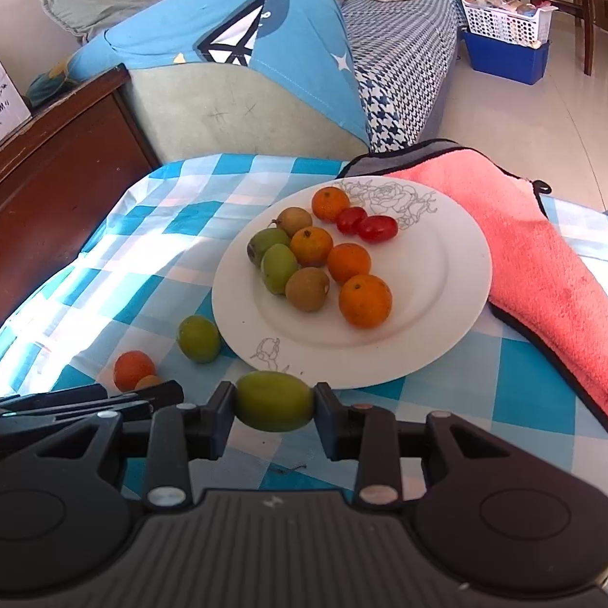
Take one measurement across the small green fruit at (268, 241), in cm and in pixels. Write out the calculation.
True size ≈ 3.3 cm
Edges: (249, 257), (283, 231)
Size in pixels = √((283 - 249)² + (257 - 231)²) = 43 px
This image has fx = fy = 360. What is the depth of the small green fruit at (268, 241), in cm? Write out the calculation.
Depth = focal length × true size / size in pixels = 360 × 3.3 / 43 = 27.6 cm
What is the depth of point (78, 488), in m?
0.053
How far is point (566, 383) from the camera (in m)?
0.160
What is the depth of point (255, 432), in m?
0.203
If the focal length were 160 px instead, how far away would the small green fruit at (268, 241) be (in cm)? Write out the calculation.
Depth = focal length × true size / size in pixels = 160 × 3.3 / 43 = 12.3 cm
